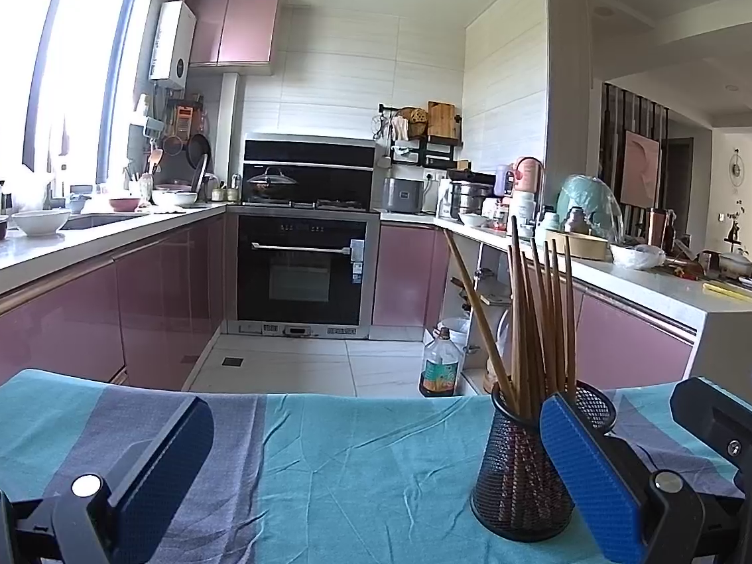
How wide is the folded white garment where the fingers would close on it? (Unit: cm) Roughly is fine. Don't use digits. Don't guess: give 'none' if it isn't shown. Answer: none
